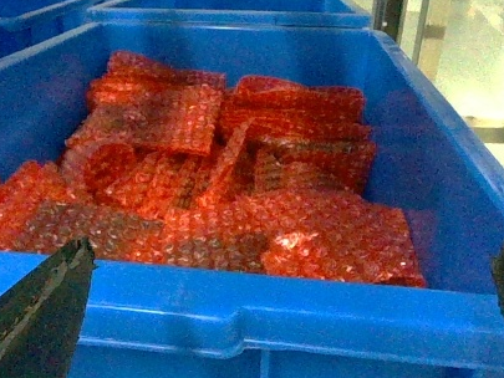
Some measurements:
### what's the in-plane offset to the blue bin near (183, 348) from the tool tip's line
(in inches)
left by 1.1, down by 2.3

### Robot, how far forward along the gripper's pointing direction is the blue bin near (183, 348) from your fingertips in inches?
0.8

